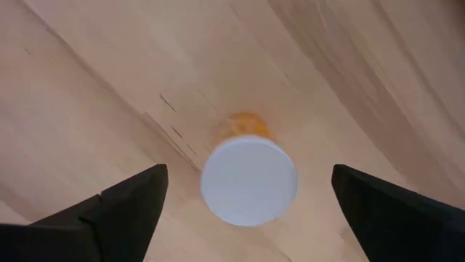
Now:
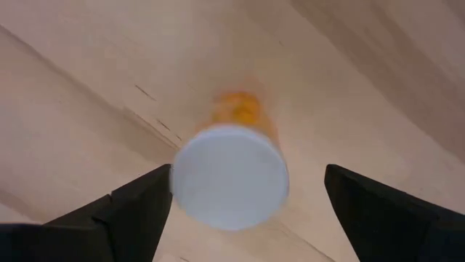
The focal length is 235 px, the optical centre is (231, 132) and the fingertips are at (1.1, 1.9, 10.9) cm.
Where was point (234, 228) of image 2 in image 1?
[247, 224]
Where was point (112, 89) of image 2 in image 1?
[136, 94]
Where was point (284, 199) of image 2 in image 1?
[291, 202]
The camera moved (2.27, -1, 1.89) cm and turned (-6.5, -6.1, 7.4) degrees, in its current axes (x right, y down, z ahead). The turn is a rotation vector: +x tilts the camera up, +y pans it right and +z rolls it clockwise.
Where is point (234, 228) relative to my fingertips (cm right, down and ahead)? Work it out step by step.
In image 1: (247, 224)
Lens distortion: small
Without the rotation = (247, 224) rotated by (6.5, 6.1, -7.4) degrees = (281, 191)
Parallax in x = 281 − 234 = 47 px
Pixels from centre = 281 − 231 = 50 px
Depth = (focal length × move right − pixels from centre × move ahead) ÷ parallax = (235 × 2.27 − 50 × 1.89) ÷ 47 = (533.45 − 94.5) ÷ 47 = 438.95 ÷ 47 = 9.3 cm
Right of the camera = (x − centre x) × depth ÷ focal length = (234 − 231) × 9.3 ÷ 235 = 0.1 cm
Down from the camera = (y − centre y) × depth ÷ focal length = (228 − 132) × 9.3 ÷ 235 = 3.8 cm
Offset = (right, down, depth) − fingertips = (0.1, 3.8, 9.3) − (1.1, 1.9, 10.9) = (-1.0, 1.9, -1.6) cm
Between the fingers? maybe
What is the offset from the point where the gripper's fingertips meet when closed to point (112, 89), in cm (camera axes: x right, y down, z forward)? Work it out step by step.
In image 1: (136, 94)
Lens distortion: small
Without the rotation = (136, 94) rotated by (6.5, 6.1, -7.4) degrees = (157, 79)
Parallax in x = 157 − 112 = 45 px
Pixels from centre = 157 − 231 = -74 px
Depth = (focal length × move right − pixels from centre × move ahead) ÷ parallax = (235 × 2.27 − (-74) × 1.89) ÷ 45 = (533.45 − (-139.86)) ÷ 45 = 673.31 ÷ 45 = 15.0 cm
Right of the camera = (x − centre x) × depth ÷ focal length = (112 − 231) × 15.0 ÷ 235 = -7.6 cm
Down from the camera = (y − centre y) × depth ÷ focal length = (89 − 132) × 15.0 ÷ 235 = -2.7 cm
Offset = (right, down, depth) − fingertips = (-7.6, -2.7, 15.0) − (1.1, 1.9, 10.9) = (-8.7, -4.6, 4.1) cm
Between the fingers? no
